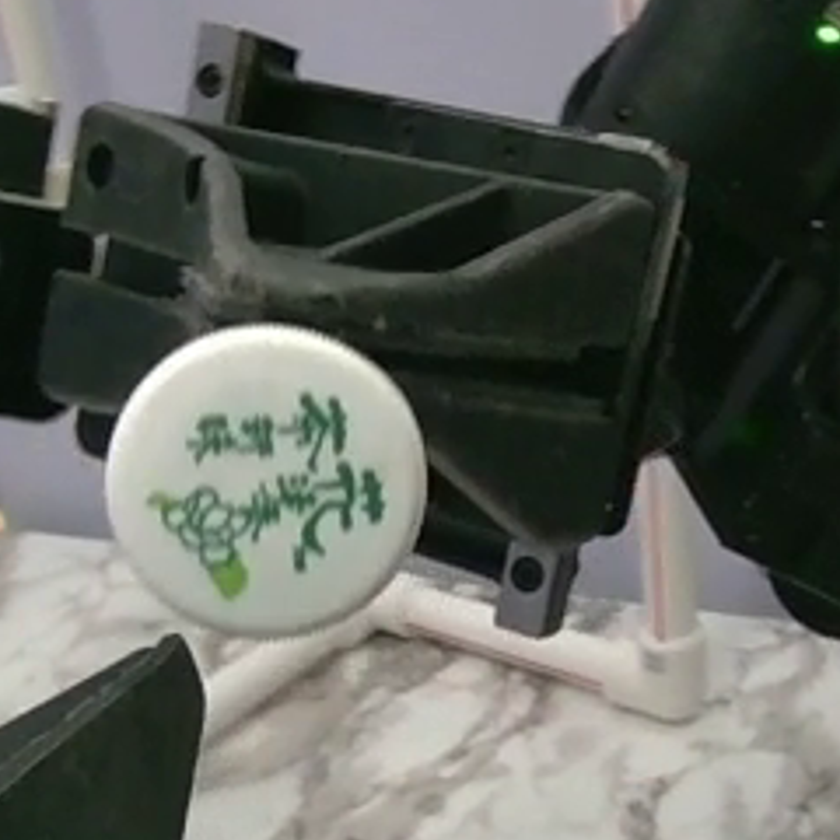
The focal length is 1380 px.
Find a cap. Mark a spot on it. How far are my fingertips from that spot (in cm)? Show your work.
Where the fingertips would meet: at (554, 688), depth ≈ 14.9 cm
Cap: at (267, 453), depth ≈ 12.5 cm
Forward = object depth - fingertip depth = 12.5 - 14.9 = -2.4 cm
Right of the fingertips ≈ -2.5 cm
Down from the fingertips ≈ -2.4 cm
Straight-line distance = sqrt(forward^2 + right^2 + down^2) = sqrt((-2.4)^2 + (-2.5)^2 + (-2.4)^2) = 4.2 cm
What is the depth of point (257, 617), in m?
0.128
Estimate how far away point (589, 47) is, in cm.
69.6
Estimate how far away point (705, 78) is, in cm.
27.6
